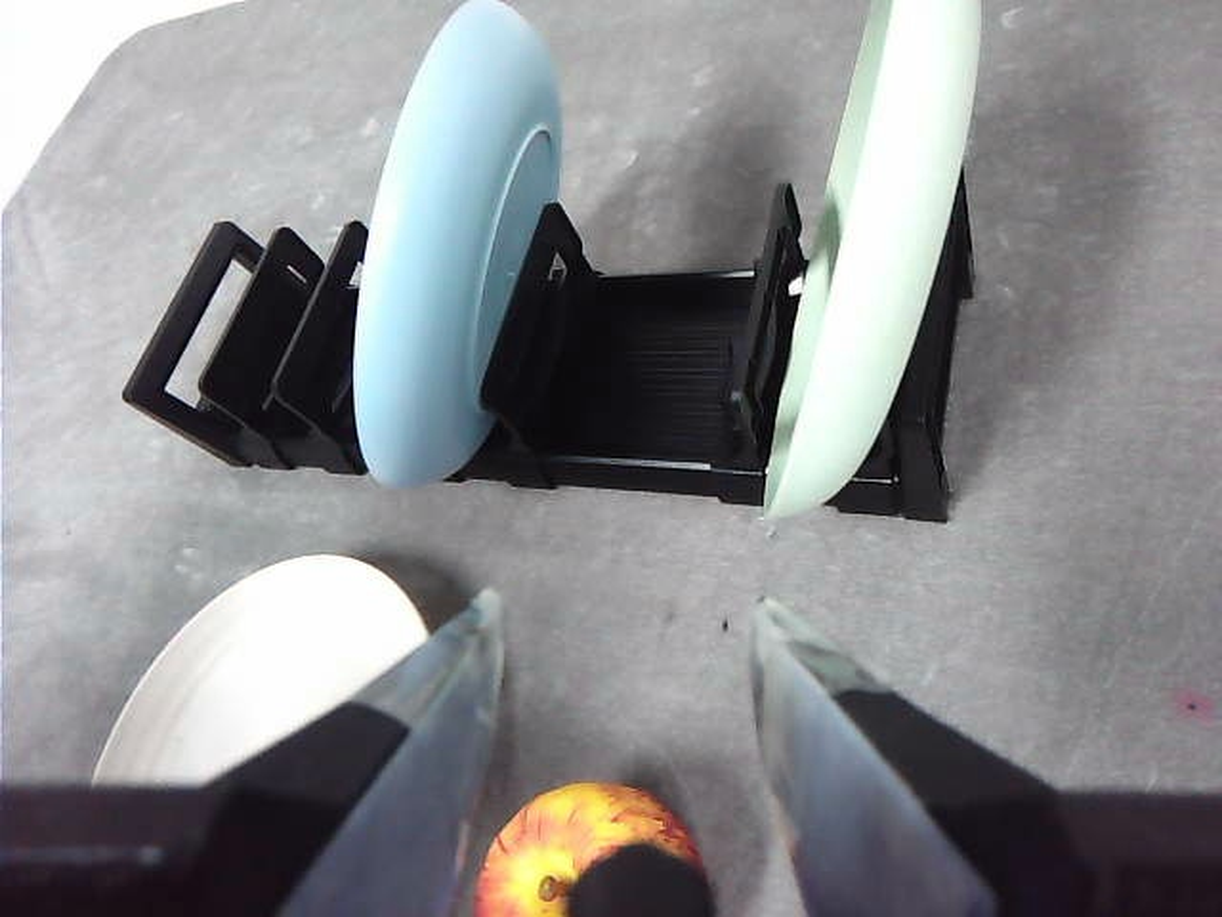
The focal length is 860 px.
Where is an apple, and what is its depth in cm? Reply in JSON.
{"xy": [579, 822], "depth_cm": 26.9}
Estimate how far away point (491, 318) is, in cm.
34.4
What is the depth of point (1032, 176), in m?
0.39
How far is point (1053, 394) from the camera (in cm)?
34.1
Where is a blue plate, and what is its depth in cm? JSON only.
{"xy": [472, 161], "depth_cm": 27.8}
